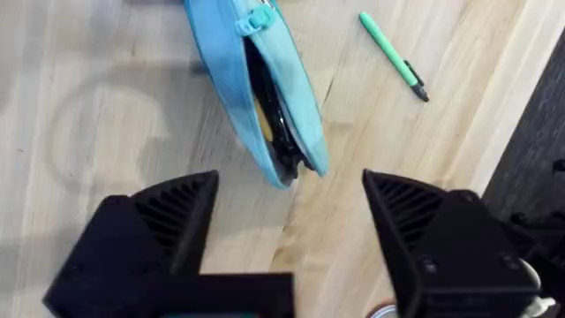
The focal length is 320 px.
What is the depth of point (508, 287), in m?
0.100
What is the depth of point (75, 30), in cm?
29.4
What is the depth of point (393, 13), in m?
0.376
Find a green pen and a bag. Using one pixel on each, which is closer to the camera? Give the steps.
Green pen: at (403, 66), depth: about 39.2 cm
Bag: at (240, 29), depth: about 24.3 cm
Compare the depths: 24.3 < 39.2
Closer to the camera: bag
